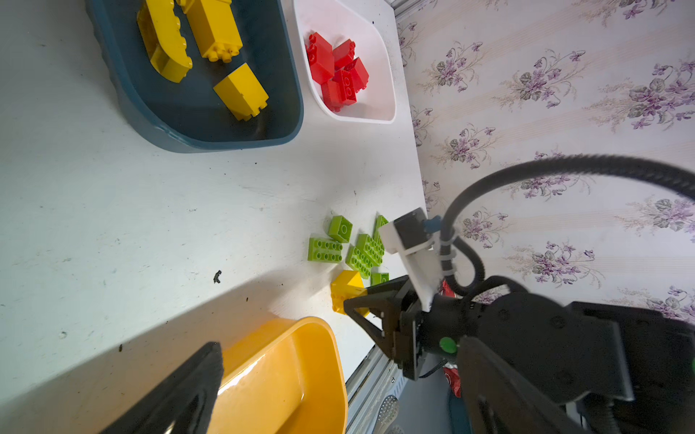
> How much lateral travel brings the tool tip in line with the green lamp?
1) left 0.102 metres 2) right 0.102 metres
2) right 0.102 metres
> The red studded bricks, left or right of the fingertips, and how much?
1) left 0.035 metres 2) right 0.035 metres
1) left 0.035 metres
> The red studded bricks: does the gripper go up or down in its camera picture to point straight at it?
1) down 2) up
2) up
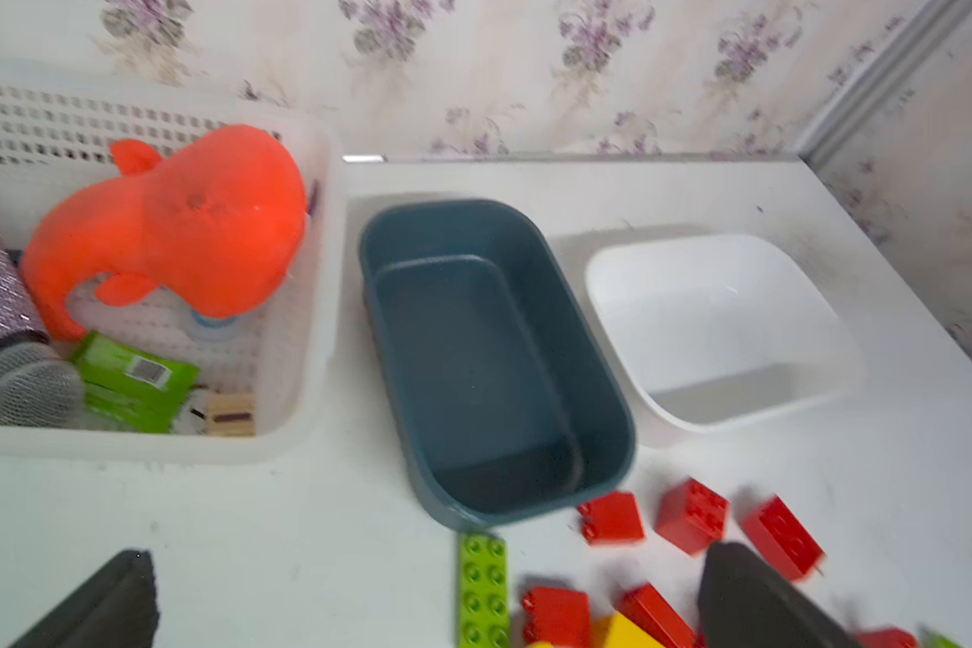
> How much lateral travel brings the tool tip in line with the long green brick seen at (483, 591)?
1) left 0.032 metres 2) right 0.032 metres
2) right 0.032 metres
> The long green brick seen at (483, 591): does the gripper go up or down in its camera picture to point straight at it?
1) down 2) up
1) down
